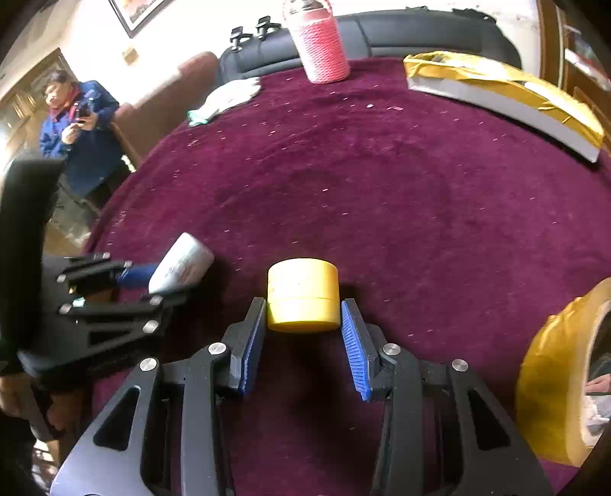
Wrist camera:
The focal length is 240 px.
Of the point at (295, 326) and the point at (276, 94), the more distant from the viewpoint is the point at (276, 94).
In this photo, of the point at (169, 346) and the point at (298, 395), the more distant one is the point at (169, 346).
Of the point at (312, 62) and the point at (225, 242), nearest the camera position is the point at (225, 242).
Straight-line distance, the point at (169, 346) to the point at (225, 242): 105 millimetres.
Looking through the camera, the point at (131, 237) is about 275 millimetres away.
